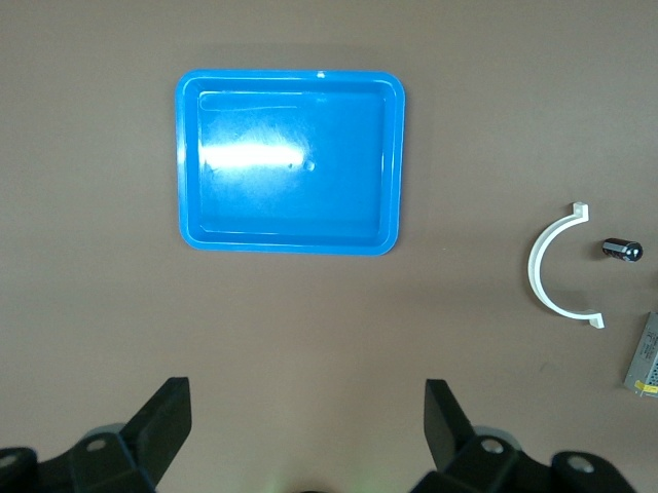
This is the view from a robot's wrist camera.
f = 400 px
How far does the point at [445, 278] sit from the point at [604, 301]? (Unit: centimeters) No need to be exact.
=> 25 centimeters
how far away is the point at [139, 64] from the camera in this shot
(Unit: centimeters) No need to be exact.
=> 60 centimeters
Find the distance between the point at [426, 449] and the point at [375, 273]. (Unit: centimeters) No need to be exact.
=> 32 centimeters
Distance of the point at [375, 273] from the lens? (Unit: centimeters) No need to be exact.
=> 63 centimeters
